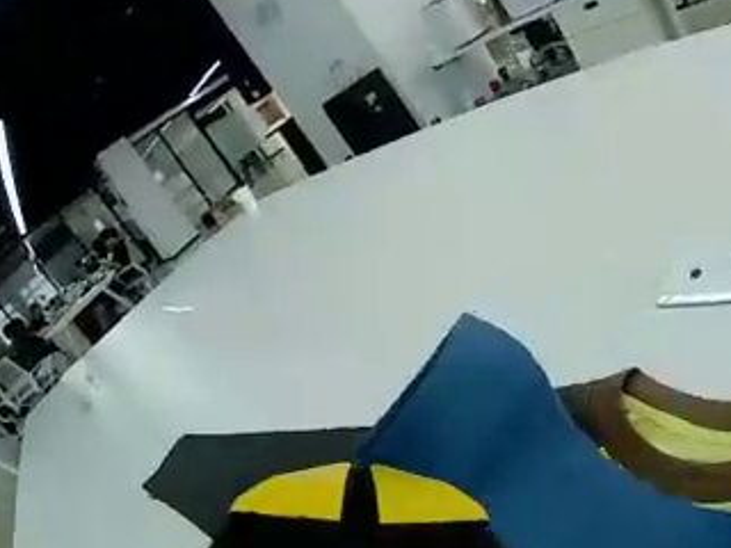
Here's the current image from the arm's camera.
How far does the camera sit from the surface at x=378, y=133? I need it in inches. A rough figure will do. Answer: That's 99 in.
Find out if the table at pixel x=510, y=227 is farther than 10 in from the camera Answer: yes
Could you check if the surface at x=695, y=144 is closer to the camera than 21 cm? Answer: no
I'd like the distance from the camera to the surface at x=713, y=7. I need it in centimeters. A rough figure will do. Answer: I'd say 256 cm.
